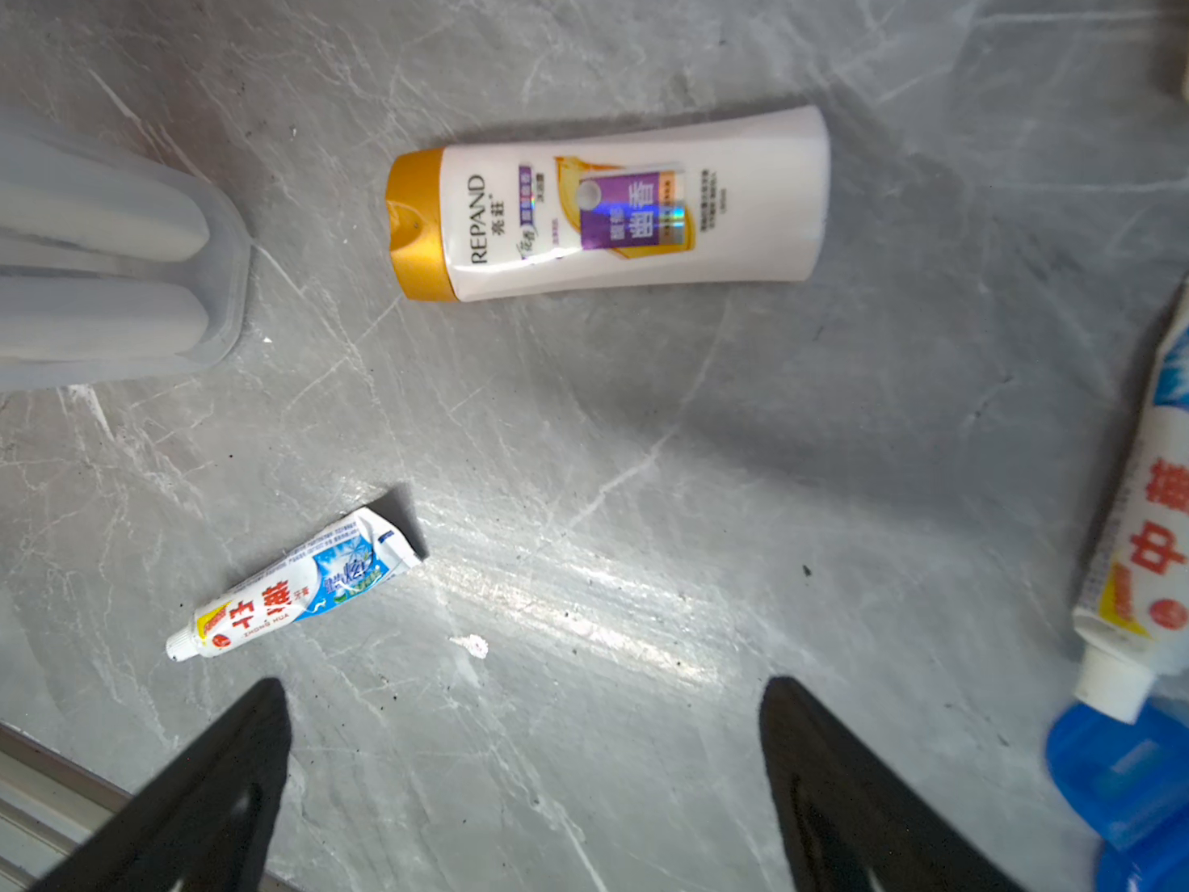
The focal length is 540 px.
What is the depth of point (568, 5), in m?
0.166
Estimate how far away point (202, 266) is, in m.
0.205
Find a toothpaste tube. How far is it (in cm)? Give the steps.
Position in the image: (360, 553)
Endpoints: (271, 565), (300, 619)
Span in pixels = √((300 - 271)² + (619 - 565)²) = 61 px
True span ≈ 2.1 cm
Depth = focal length · true span / span in pixels = 540 · 2.1 / 61 = 18.6 cm
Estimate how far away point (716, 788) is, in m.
0.175
